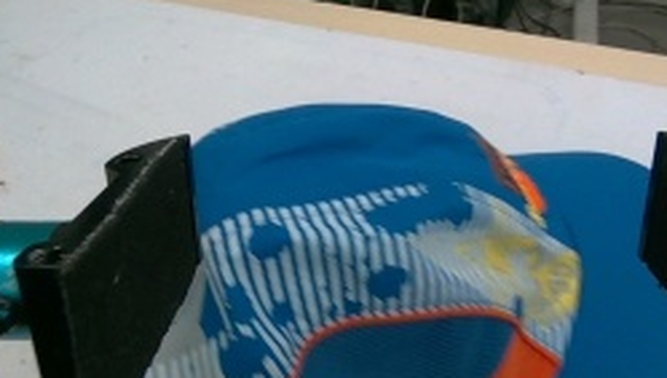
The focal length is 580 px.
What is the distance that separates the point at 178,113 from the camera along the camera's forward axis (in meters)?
0.401

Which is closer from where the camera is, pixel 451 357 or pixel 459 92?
pixel 451 357

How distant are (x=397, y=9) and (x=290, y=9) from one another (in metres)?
1.190

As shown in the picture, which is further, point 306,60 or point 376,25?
point 376,25

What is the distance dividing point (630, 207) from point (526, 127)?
88 mm

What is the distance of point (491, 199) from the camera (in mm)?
195

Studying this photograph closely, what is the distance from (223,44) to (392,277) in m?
0.360

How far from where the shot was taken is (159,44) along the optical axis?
48.4 cm

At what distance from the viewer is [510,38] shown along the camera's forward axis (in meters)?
0.476

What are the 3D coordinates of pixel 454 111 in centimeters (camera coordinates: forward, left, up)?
(37.3, -7.9, 5.1)

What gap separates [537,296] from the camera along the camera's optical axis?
0.208 meters

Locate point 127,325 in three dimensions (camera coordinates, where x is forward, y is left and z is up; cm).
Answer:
(7.8, 2.7, -1.8)

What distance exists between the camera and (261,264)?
15.6 centimetres

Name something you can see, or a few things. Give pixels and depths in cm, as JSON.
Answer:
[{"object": "blue patterned fabric cap", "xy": [381, 266], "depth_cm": 16.0}]

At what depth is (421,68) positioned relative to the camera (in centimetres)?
41.7

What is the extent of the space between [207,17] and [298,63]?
0.420 ft

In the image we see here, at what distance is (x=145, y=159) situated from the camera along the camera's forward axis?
0.089 m

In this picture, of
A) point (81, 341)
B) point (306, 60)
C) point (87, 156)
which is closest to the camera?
point (81, 341)
